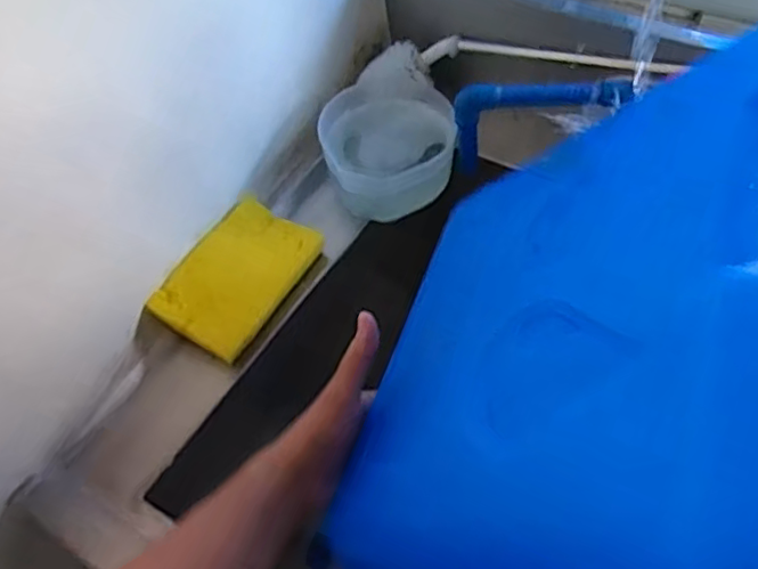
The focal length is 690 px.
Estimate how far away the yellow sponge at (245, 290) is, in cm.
66.0
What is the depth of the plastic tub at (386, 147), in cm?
75.7
